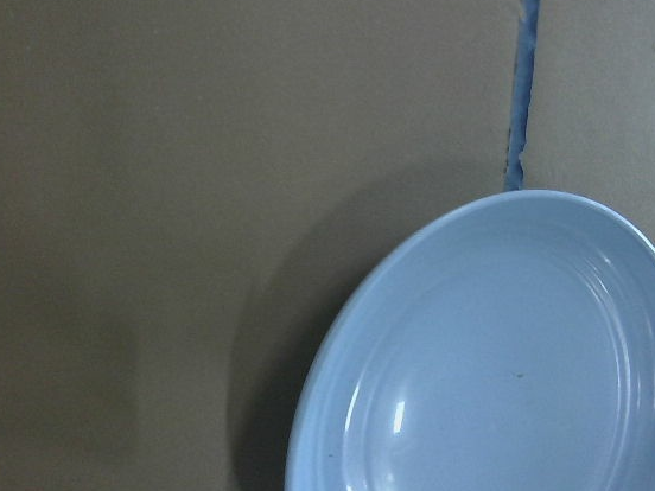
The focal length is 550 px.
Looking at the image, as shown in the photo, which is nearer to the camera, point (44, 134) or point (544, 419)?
point (44, 134)

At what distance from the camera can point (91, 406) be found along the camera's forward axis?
174 millimetres

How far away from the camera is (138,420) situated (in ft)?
0.590

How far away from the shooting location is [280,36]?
190mm

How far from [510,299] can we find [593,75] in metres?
0.110

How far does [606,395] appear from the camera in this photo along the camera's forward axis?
10.13 inches

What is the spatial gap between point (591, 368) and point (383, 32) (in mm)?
177

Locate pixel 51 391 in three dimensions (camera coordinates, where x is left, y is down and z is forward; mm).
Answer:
(83, 44, 170)

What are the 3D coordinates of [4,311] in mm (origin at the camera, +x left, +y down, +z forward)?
(94, 19, 164)

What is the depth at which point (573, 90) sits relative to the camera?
24.3 centimetres

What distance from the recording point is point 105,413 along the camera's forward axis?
0.578ft

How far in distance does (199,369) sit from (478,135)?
0.141 meters

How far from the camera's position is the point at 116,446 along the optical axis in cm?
17.8

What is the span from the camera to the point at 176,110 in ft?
0.585

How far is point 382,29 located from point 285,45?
1.54 inches

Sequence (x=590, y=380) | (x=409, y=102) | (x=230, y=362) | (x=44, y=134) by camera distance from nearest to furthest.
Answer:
1. (x=44, y=134)
2. (x=230, y=362)
3. (x=409, y=102)
4. (x=590, y=380)

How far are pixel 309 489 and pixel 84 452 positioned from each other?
0.237 ft

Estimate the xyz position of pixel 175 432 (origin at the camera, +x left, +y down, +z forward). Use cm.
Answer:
(5.1, 6.2, 18.5)

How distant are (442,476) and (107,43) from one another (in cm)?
19.9

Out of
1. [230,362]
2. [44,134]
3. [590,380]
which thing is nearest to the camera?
[44,134]

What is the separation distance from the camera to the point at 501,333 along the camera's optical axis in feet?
0.754

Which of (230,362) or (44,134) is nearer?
(44,134)

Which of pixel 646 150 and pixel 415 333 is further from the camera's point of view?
pixel 646 150
